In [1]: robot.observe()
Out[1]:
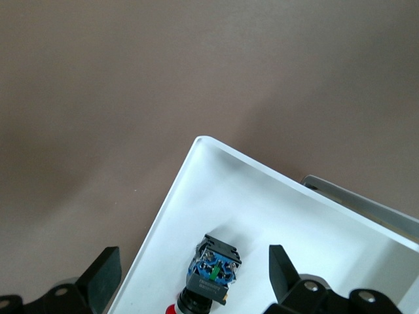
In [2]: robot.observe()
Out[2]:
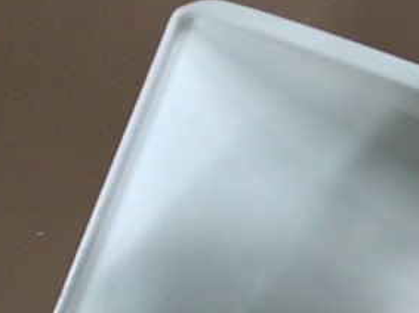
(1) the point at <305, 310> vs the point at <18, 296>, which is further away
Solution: point at <18, 296>
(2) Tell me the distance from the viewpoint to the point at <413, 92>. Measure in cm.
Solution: 11.1
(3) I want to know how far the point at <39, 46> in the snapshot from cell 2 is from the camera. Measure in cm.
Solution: 30.0
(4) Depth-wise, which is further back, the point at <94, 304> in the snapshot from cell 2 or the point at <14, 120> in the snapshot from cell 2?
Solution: point at <14, 120> in the snapshot from cell 2
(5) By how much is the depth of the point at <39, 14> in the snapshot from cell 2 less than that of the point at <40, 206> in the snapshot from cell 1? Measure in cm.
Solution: 6.5
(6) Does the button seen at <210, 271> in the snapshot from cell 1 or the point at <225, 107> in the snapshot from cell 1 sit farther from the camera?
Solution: point at <225, 107> in the snapshot from cell 1
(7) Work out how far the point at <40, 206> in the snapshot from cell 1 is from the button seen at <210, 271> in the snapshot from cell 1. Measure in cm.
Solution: 29.4
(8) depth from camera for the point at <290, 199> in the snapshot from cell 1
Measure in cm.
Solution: 22.1
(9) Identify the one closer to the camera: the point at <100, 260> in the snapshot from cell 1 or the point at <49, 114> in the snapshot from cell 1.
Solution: point at <100, 260> in the snapshot from cell 1
